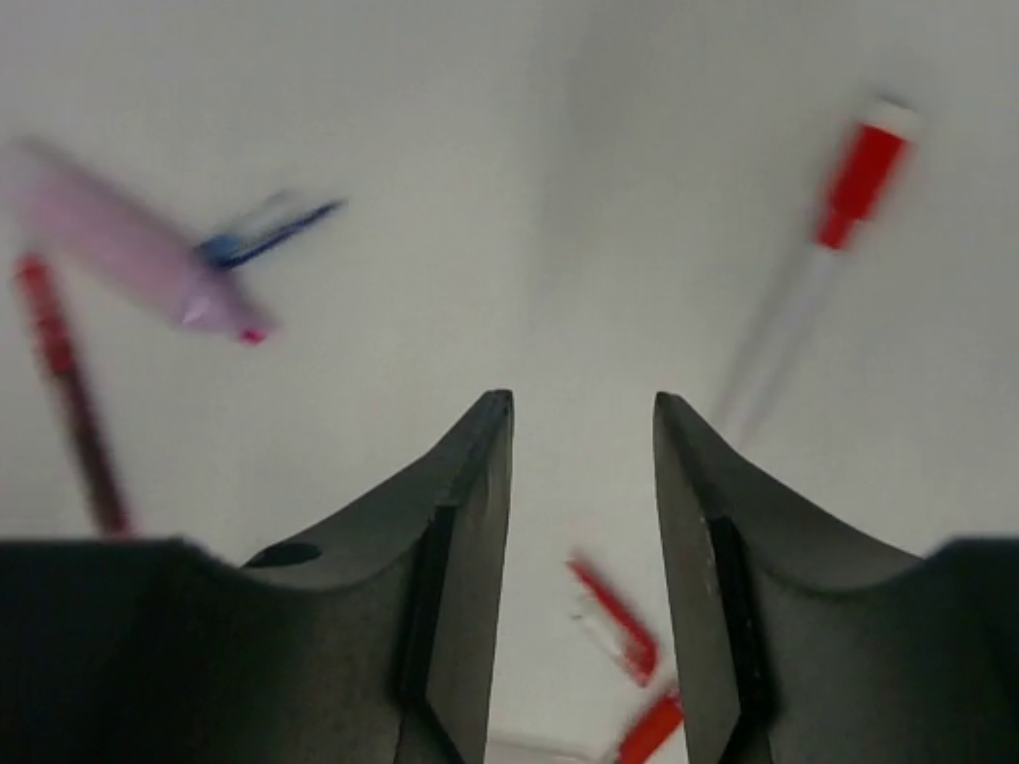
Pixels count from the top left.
<question>Reading this photo left to right like a line of text, which comes first, the red cap at (883,135) or the pink pen at (69,209)?</question>
<answer>the pink pen</answer>
<question>If this picture were rotated 180 degrees, would the pink pen at (69,209) end up to the left or right of the red cap at (883,135)?</question>
<answer>right</answer>
<question>With a close-up lens at one fixed working distance, which of the pink pen at (69,209) or the red cap at (883,135) would take more scanning to image completely?</question>
<answer>the pink pen</answer>
